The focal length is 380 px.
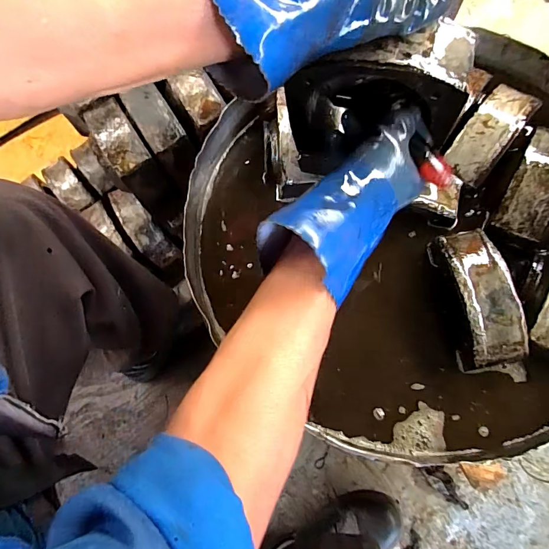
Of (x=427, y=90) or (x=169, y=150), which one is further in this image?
(x=169, y=150)

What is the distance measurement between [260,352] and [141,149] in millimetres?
455

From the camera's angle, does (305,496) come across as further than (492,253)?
Yes

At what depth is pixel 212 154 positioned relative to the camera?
0.539 metres

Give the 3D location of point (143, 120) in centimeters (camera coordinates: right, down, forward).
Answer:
(-20.9, -24.5, 60.4)

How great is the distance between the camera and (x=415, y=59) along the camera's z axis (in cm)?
30.5

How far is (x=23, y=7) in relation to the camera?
0.204m

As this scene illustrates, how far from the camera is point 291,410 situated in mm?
258

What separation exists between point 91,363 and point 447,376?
2.348 feet

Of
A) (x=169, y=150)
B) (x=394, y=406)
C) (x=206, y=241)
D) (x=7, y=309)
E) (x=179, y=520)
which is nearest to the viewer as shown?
(x=179, y=520)

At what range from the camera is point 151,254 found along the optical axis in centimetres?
76.6

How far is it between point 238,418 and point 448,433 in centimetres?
28.6

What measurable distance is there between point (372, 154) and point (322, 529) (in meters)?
0.562

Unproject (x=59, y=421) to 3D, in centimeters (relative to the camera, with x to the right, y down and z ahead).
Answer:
(-18.9, 12.9, 33.2)

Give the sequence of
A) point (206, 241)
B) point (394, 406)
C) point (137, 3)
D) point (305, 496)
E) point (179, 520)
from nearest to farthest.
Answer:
point (179, 520) < point (137, 3) < point (394, 406) < point (206, 241) < point (305, 496)

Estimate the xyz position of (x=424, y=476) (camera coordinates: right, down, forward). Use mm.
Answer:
(265, 358, 670)

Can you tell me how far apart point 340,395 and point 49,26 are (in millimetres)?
413

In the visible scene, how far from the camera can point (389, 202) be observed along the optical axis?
0.319m

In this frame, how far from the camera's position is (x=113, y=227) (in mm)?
751

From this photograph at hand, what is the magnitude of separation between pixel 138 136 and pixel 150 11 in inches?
15.43

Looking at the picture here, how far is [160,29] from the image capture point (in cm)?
24.5

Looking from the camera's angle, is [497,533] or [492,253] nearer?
[492,253]

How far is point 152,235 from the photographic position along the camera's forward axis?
2.459ft
